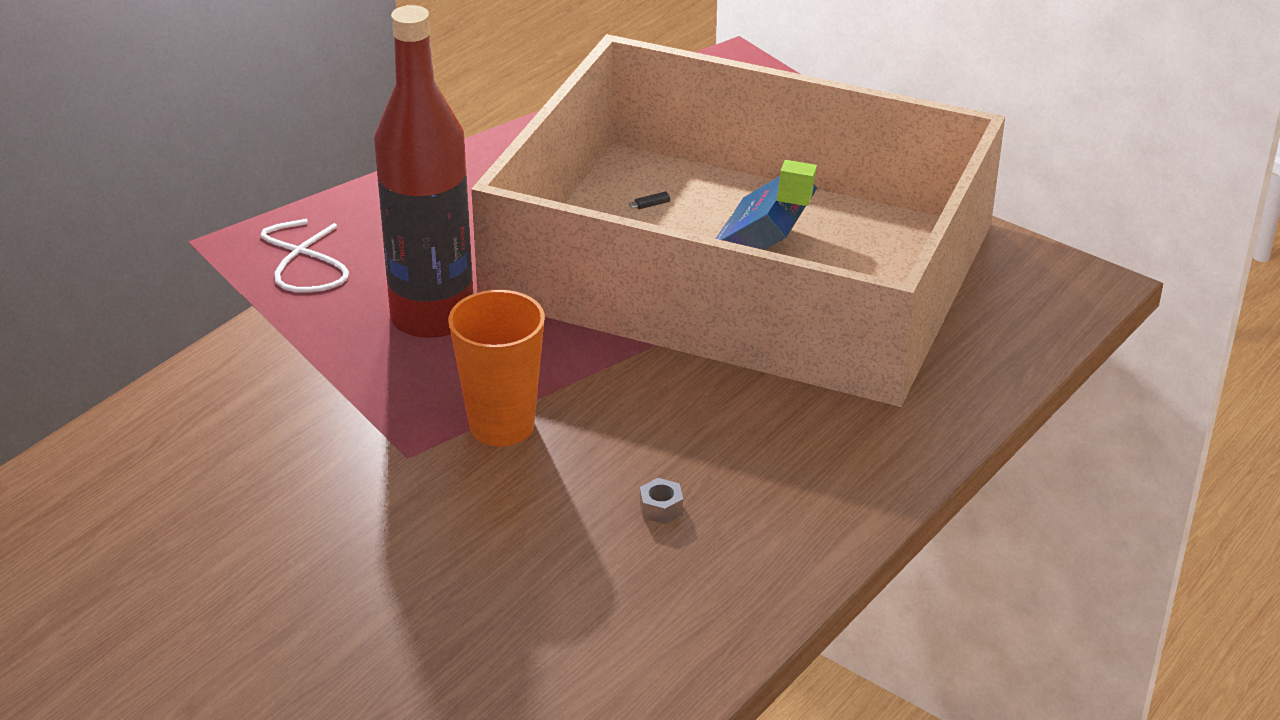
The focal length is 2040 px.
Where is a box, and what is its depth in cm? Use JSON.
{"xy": [761, 218], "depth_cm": 183.7}
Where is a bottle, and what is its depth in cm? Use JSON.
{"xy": [422, 189], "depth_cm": 171.1}
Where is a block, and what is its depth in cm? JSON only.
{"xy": [796, 182], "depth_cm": 183.3}
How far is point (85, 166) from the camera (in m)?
2.091
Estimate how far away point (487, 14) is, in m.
4.205
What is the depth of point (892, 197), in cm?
196.5
